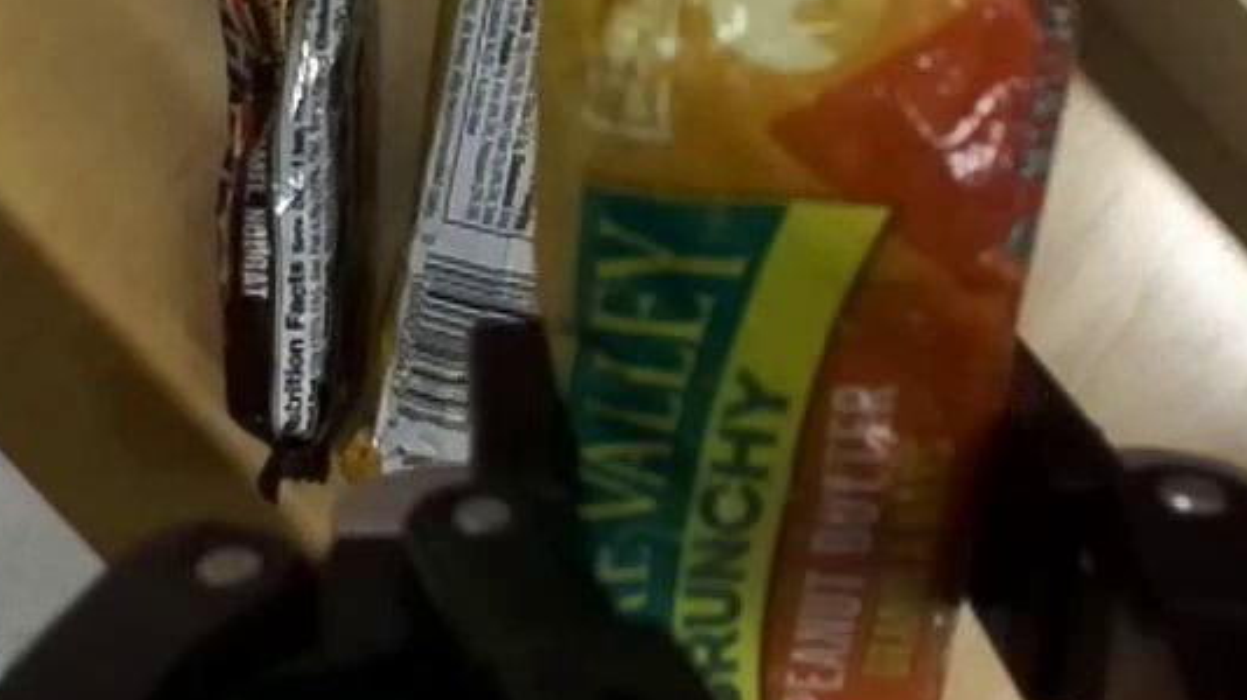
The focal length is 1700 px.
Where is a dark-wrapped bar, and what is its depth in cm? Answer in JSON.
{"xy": [288, 96], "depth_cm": 30.3}
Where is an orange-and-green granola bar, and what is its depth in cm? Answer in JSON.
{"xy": [858, 96], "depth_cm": 12.8}
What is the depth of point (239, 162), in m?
0.311
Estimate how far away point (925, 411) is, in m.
0.140
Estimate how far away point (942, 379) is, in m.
0.139
